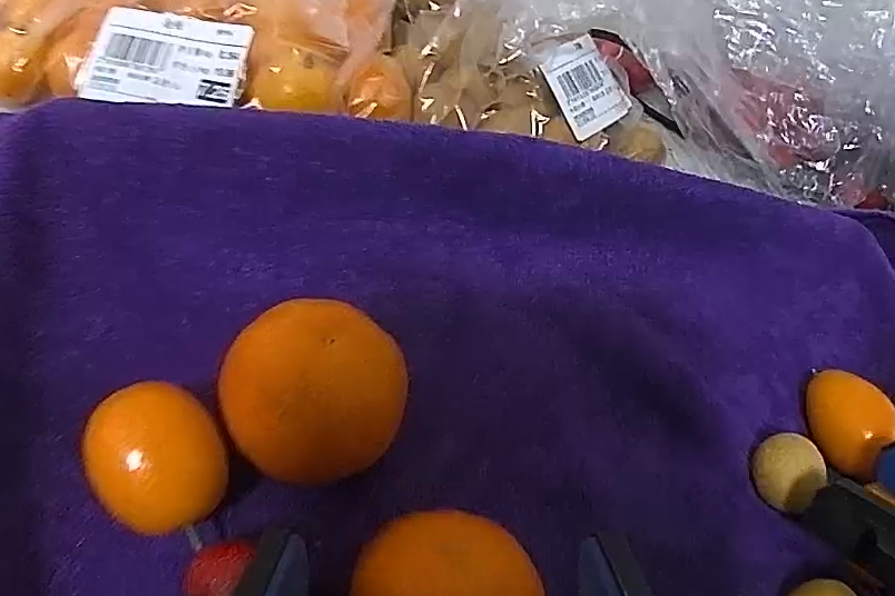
Prompt: If the arm was aimed at the fruit at (154, 450) but stopped at the orange at (315, 379), on which side of its target did it miss, left or right?
Response: right

Prompt: If a reach ended at the fruit at (154, 450) instead of the orange at (315, 379), which way must the arm go to fix it, left or right?
Response: right

